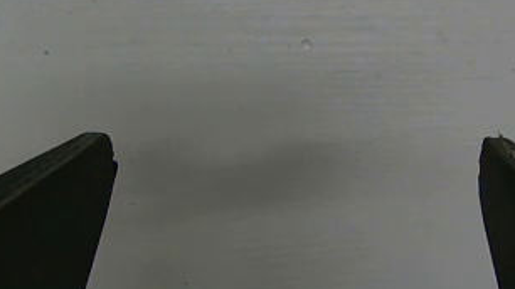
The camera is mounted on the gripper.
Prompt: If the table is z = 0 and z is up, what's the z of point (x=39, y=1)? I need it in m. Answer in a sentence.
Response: It's 0.000 meters up.

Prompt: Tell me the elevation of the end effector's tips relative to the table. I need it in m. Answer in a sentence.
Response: The tips are 0.113 meters up.

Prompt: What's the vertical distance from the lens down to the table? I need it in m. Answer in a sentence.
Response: It's 0.251 meters up.

